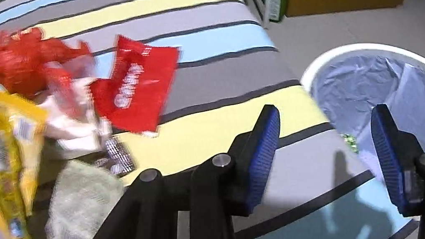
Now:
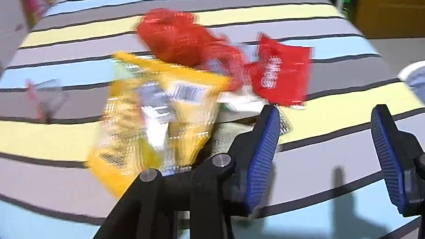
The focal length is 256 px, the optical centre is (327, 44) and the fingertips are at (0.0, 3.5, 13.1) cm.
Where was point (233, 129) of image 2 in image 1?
[73, 170]
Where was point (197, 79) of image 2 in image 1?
[28, 112]
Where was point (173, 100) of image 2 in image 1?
[16, 140]
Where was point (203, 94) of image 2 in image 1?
[32, 131]
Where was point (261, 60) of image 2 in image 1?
[116, 71]
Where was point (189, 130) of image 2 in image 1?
[25, 176]
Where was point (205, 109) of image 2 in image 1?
[33, 151]
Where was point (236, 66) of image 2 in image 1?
[64, 92]
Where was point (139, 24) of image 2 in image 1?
out of view
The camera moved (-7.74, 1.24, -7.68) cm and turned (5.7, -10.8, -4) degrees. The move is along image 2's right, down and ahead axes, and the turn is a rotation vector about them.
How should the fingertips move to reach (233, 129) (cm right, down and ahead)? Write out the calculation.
Same point in image 1: (73, 170)
Lens distortion: too large to triangulate
Depth ≈ 18.3 cm
Right of the camera ≈ -7.4 cm
Down from the camera ≈ 6.7 cm
From the fingertips = (right, down, depth) - fingertips = (-7.4, 6.7, 18.3) - (0.0, 3.5, 13.1) = (-7.4, 3.2, 5.2) cm
Between the fingers? no
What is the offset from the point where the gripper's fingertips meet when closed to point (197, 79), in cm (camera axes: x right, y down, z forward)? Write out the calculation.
Same point in image 1: (28, 112)
Lens distortion: too large to triangulate
Depth ≈ 17.3 cm
Right of the camera ≈ -9.8 cm
Down from the camera ≈ 2.6 cm
From the fingertips = (right, down, depth) - fingertips = (-9.8, 2.6, 17.3) - (0.0, 3.5, 13.1) = (-9.8, -0.9, 4.2) cm
Between the fingers? no
